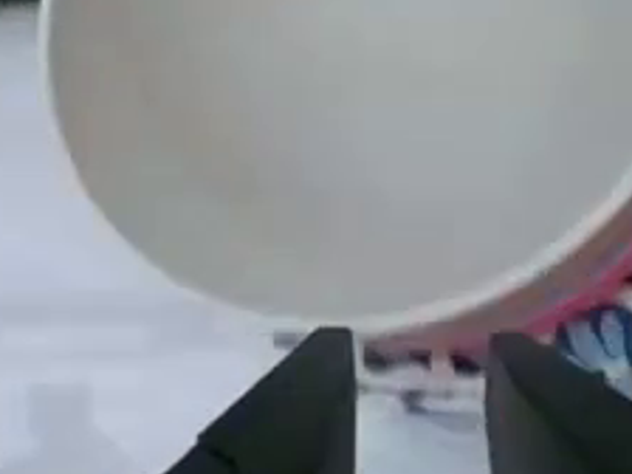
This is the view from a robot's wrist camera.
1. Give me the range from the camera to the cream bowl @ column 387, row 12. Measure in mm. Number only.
231
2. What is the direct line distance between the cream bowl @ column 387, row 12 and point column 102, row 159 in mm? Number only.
80
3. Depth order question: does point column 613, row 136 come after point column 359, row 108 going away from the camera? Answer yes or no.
no
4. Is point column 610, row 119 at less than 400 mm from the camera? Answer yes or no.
yes
